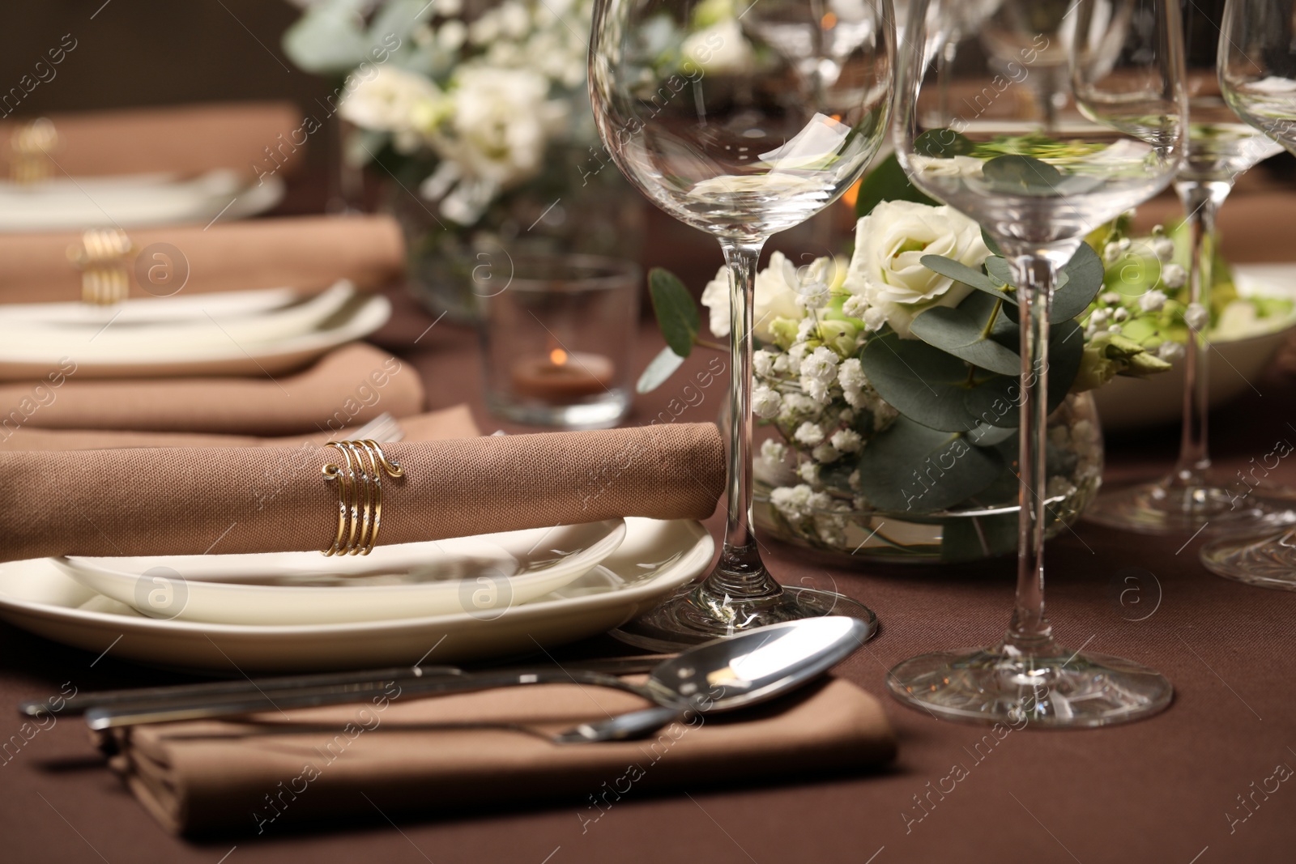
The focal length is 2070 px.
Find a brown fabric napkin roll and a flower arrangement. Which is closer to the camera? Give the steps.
Brown fabric napkin roll: pixel (476, 757), depth ~ 52.2 cm
Flower arrangement: pixel (935, 365), depth ~ 67.0 cm
Comparison: 52.2 < 67.0
Answer: brown fabric napkin roll
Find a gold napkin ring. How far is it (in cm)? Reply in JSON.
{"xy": [358, 494], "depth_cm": 60.3}
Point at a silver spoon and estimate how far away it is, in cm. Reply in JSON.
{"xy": [669, 682], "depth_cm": 56.2}
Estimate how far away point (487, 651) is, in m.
0.591
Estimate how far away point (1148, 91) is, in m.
0.570
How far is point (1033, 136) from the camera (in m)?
0.548
